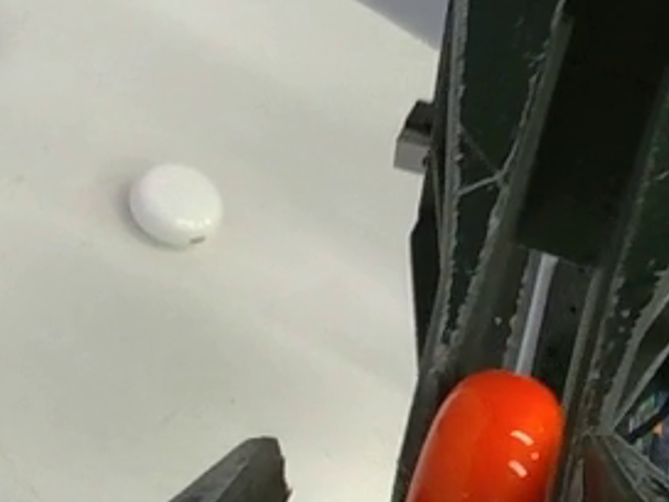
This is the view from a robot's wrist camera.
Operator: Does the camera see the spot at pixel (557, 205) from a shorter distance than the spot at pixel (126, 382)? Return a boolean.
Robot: True
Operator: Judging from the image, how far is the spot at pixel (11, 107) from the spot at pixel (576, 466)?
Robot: 445 millimetres
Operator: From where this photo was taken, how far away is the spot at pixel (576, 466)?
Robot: 164 millimetres
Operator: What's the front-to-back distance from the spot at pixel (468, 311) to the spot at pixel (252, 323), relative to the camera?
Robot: 356 millimetres
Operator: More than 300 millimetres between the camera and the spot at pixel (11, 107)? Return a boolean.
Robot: True
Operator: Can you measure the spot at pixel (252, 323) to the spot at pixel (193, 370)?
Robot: 47 millimetres
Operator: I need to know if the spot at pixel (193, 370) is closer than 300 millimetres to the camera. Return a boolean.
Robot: False
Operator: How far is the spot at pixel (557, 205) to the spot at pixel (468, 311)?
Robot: 48 millimetres
